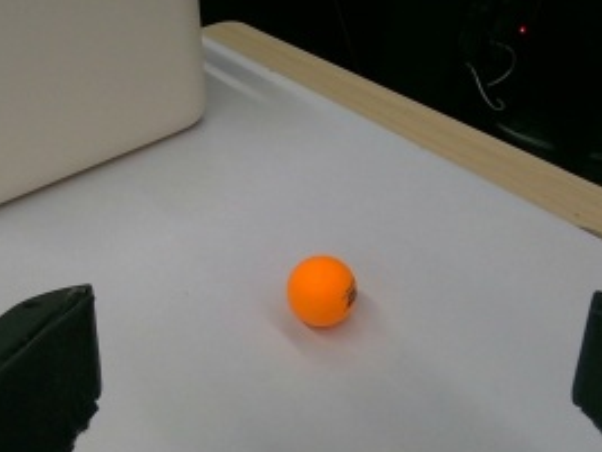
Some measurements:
The orange ball at [324, 291] appears at a camera distance of 0.261 metres.
To grasp the orange ball at [324, 291], the gripper must open about 0.038 metres.
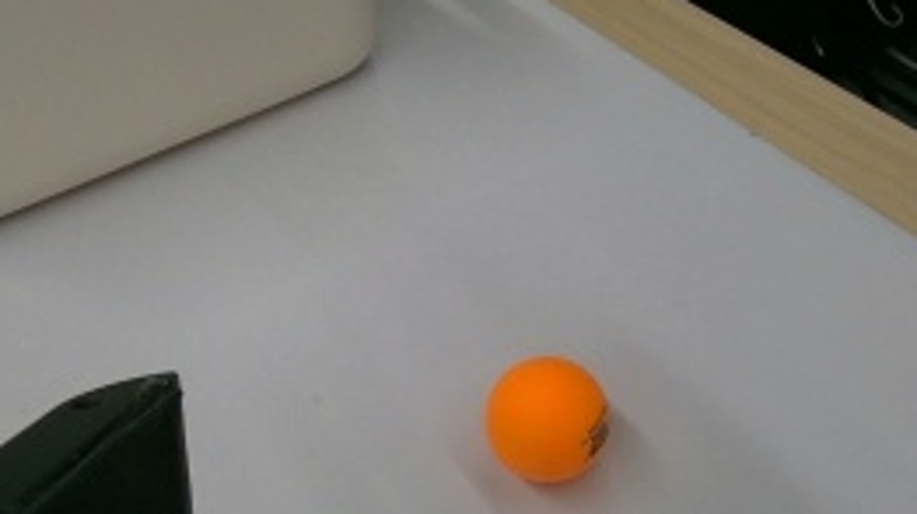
The ball at [547, 417] appears at a camera distance of 0.228 metres.
To grasp the ball at [547, 417], the gripper must open about 0.038 metres.
